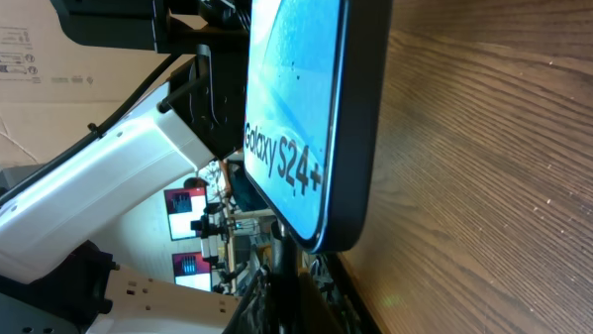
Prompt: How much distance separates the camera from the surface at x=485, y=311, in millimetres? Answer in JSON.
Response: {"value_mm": 268}

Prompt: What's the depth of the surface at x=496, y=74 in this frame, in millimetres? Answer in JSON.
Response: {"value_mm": 243}

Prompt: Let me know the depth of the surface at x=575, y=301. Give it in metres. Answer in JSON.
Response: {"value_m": 0.202}

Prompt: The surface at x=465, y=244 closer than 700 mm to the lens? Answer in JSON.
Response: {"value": true}

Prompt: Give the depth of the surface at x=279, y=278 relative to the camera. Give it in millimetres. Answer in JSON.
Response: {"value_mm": 83}

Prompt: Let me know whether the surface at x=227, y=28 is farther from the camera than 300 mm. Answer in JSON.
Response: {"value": false}

